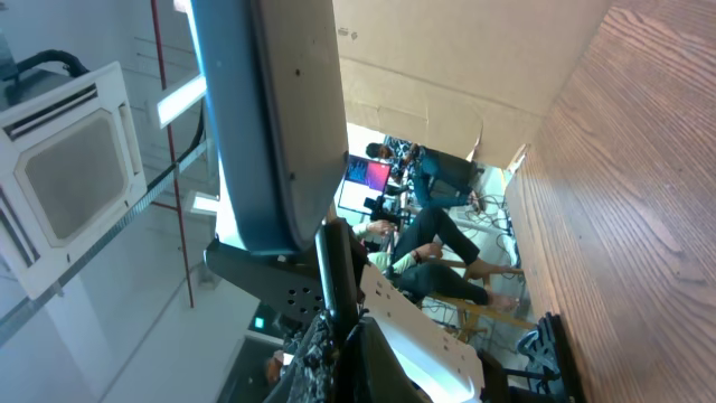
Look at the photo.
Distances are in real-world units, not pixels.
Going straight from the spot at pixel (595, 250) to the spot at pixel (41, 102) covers 217 cm.
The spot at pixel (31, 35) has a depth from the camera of 215 cm.
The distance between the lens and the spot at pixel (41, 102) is 165 cm.
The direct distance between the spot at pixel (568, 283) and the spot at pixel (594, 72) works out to 39 cm.
